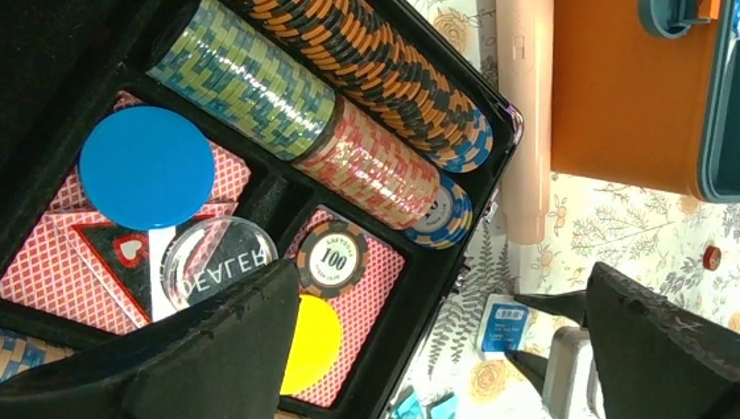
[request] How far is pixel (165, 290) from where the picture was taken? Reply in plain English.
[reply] Looks like 25.4 centimetres.
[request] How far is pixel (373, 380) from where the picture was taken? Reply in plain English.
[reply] Looks like 30.7 centimetres.
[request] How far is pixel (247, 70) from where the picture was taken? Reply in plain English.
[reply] Looks like 22.8 centimetres.
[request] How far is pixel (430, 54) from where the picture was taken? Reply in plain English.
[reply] Looks like 29.2 centimetres.
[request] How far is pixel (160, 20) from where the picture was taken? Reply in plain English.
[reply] Looks like 22.4 centimetres.
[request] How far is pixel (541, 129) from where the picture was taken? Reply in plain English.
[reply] Looks like 34.2 centimetres.
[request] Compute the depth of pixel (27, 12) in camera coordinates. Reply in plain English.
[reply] 19.5 centimetres or so.
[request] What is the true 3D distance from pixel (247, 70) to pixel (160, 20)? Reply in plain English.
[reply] ~3.6 centimetres
